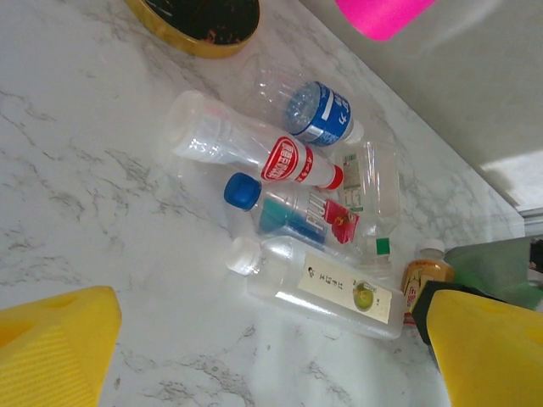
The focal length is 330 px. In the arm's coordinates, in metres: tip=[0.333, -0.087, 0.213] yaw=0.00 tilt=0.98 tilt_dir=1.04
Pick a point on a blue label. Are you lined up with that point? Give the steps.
Blue label: pixel (318, 114)
Spot straight below the gripper: (116, 298)
Offset right in the picture ≈ 0.159 m
Offset up in the picture ≈ 0.186 m
Picture right, in the arm's axes = (cos(yaw), sin(yaw)) = (cos(0.00), sin(0.00)) = (1.000, 0.000)
Picture up, in the arm's axes = (-sin(yaw), cos(yaw)) = (0.000, 1.000)
Move = offset right · picture right + offset up · picture up = 0.159 · (1.000, 0.000) + 0.186 · (0.000, 1.000) = (0.159, 0.186) m
Goal = tip + move = (0.333, -0.087) + (0.159, 0.186) = (0.492, 0.099) m
Length of the move = √(0.159² + 0.186²) = 0.245 m
Lined up (within 0.02 m)? 0.245 ≥ 0.02, so no
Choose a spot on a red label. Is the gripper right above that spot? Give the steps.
Red label: pixel (281, 159)
Spot straight below the gripper: (116, 298)
Offset right in the picture ≈ 0.115 m
Offset up in the picture ≈ 0.126 m
Picture right, in the arm's axes = (cos(yaw), sin(yaw)) = (cos(0.00), sin(0.00)) = (1.000, 0.000)
Picture up, in the arm's axes = (-sin(yaw), cos(yaw)) = (0.000, 1.000)
Move = offset right · picture right + offset up · picture up = 0.115 · (1.000, 0.000) + 0.126 · (0.000, 1.000) = (0.115, 0.126) m
Goal = tip + move = (0.333, -0.087) + (0.115, 0.126) = (0.448, 0.039) m
Length of the move = √(0.115² + 0.126²) = 0.171 m
Lined up (within 0.02 m)? 0.171 ≥ 0.02, so no
